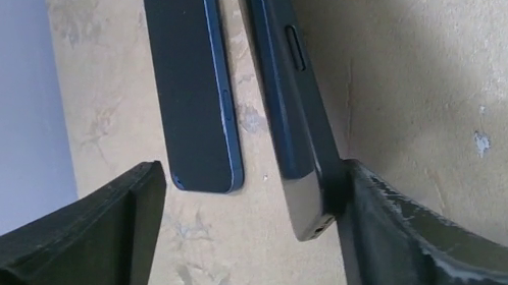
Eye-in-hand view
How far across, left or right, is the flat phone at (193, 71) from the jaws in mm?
41 millimetres to the left, approximately.
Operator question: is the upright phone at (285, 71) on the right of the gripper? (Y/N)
Y
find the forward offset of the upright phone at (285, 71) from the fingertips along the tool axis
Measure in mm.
16 millimetres in the pointing direction.
